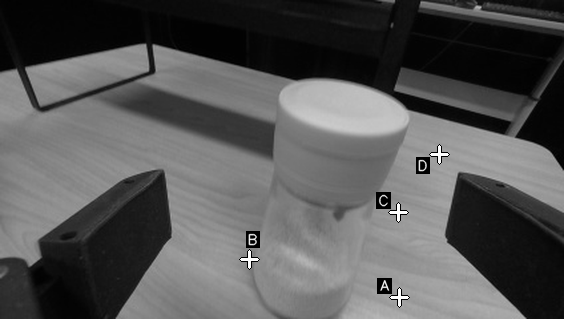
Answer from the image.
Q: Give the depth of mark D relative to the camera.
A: 23.2 cm
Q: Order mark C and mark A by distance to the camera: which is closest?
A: Mark A
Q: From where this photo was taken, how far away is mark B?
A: 13.5 cm
